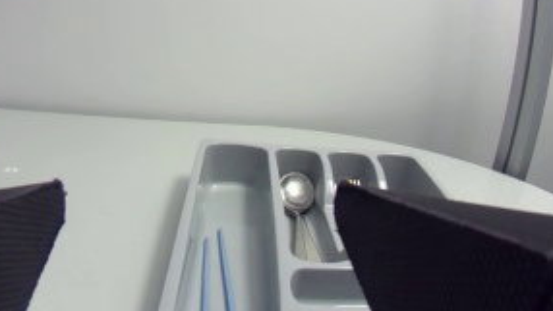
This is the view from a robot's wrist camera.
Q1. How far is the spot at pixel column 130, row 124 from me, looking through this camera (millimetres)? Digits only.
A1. 738

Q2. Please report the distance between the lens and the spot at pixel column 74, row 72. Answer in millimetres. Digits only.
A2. 733

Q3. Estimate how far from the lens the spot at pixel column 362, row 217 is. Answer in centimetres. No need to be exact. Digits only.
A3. 9

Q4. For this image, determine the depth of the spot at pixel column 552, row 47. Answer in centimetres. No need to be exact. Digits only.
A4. 61

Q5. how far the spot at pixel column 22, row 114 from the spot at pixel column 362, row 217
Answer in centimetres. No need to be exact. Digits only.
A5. 77

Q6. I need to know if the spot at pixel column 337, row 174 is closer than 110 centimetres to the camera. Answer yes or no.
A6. Yes.

